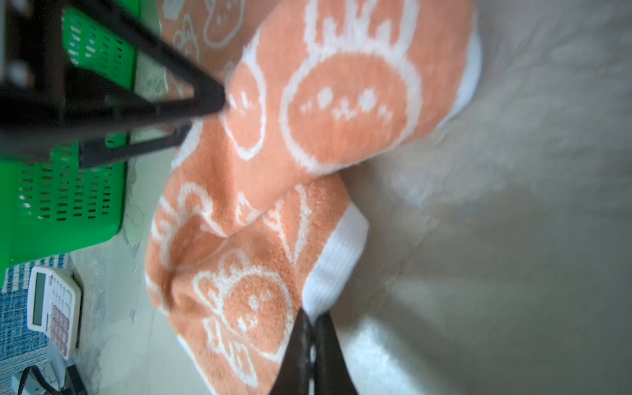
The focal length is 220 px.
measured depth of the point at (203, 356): 150 mm.
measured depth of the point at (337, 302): 116 mm.
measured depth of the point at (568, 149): 72 mm.
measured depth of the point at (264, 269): 121 mm.
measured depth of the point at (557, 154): 73 mm.
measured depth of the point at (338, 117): 86 mm.
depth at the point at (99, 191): 259 mm.
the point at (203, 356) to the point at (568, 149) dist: 210 mm.
